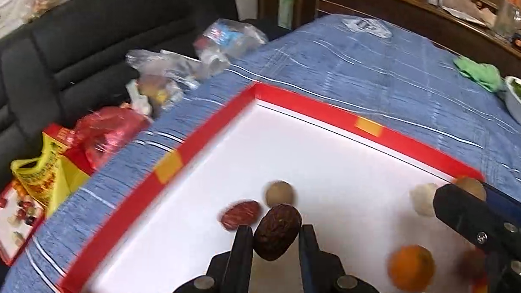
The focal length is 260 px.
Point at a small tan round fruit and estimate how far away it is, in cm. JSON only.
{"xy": [279, 194], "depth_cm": 17.5}
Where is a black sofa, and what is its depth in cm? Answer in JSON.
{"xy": [65, 46], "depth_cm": 59.5}
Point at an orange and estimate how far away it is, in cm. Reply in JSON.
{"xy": [411, 267], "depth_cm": 13.5}
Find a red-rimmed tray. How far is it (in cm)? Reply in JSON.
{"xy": [210, 132], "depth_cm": 21.9}
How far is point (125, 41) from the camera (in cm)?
75.9
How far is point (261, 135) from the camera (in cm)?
24.1
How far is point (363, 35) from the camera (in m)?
0.470
